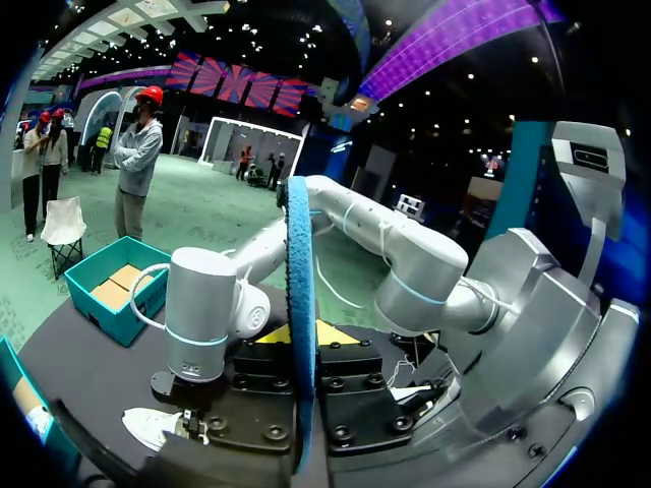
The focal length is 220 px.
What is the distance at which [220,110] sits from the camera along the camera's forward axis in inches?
225.17

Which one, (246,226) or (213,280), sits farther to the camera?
(246,226)

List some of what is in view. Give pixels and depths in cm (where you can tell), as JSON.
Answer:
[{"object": "insole", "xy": [300, 306], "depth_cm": 7.0}, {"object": "shoe", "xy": [153, 426]}]

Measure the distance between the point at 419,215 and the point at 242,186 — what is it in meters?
5.300

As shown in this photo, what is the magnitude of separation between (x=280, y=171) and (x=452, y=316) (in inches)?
274.36

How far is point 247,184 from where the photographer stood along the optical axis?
6745 millimetres

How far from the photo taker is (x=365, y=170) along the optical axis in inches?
236.35

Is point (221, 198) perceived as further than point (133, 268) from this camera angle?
Yes

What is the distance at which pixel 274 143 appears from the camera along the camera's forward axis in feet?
20.900

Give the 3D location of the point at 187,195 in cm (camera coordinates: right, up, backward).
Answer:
(-288.2, 105.7, -407.7)

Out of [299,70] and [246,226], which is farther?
[299,70]

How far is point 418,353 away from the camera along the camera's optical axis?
68.48 inches

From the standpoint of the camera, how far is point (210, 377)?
0.787ft

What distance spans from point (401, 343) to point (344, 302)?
86.3 centimetres

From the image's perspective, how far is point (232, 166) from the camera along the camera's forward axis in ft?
21.750

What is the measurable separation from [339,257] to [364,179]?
3243 millimetres

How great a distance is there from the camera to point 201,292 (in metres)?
0.224

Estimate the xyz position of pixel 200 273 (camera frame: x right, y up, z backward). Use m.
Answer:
(-0.135, -0.035, -0.221)
